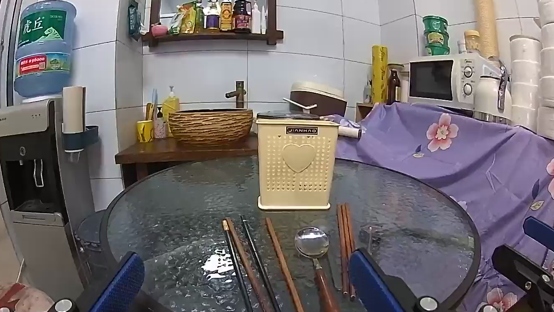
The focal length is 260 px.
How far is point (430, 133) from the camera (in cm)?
83.9
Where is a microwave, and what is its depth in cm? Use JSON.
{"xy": [442, 81], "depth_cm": 82.7}
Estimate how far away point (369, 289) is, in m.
0.08
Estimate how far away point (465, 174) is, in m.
0.61
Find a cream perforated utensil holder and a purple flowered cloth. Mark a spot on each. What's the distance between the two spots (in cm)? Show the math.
Cream perforated utensil holder: at (297, 150), depth ~ 42.0 cm
Purple flowered cloth: at (412, 137), depth ~ 93.9 cm
Difference in the image plane ~ 65.7 cm
Depth difference = 93.9 - 42.0 = 51.9 cm
Straight-line distance = sqrt(difference in the image plane**2 + depth difference**2) = sqrt(65.7**2 + 51.9**2) = 83.7 cm
